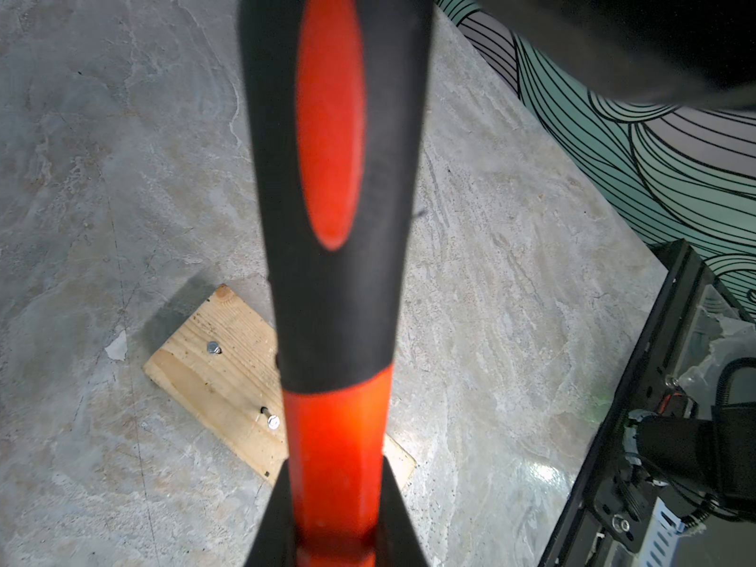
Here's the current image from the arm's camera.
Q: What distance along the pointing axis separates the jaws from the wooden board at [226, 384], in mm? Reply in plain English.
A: Only counting the approach direction, the wooden board at [226, 384] is forward of the fingertip plane by 111 millimeters.
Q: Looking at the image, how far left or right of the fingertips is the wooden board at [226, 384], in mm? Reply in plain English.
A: The lateral move that lines the hand up with the wooden board at [226, 384] is 77 millimeters left.
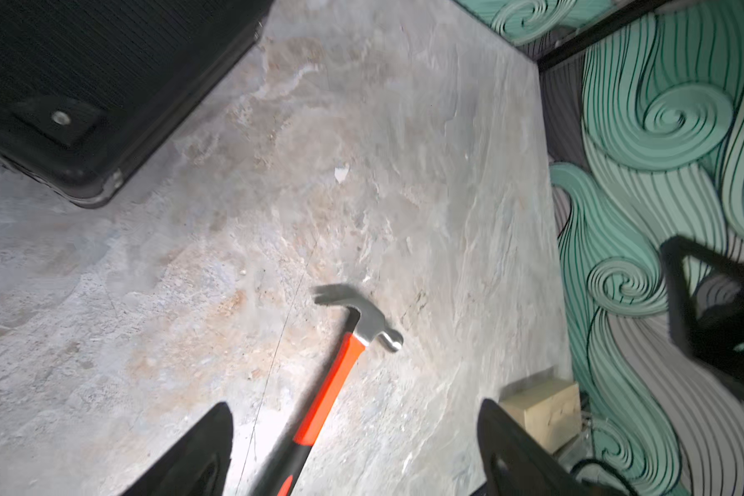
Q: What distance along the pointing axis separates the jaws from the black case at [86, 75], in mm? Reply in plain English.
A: Only counting the approach direction, the black case at [86, 75] is forward of the fingertip plane by 121 millimeters.
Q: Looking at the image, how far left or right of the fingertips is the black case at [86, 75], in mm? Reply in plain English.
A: The lateral move that lines the hand up with the black case at [86, 75] is 151 millimeters left.
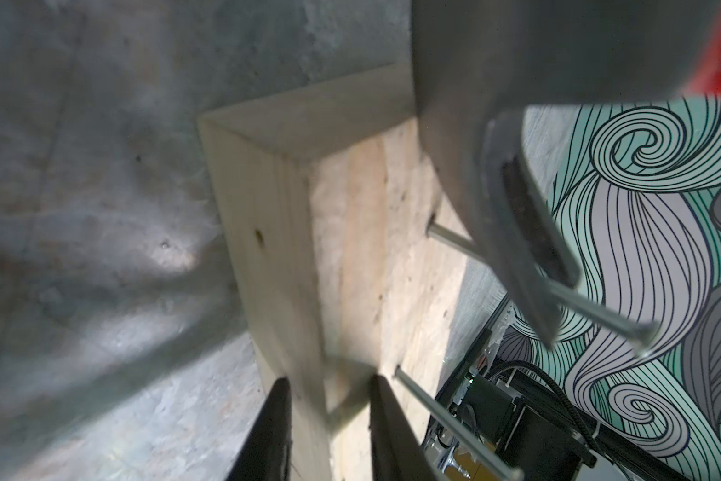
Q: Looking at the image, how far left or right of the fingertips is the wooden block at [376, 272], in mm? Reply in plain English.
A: The lateral move that lines the hand up with the wooden block at [376, 272] is 11 millimeters right.
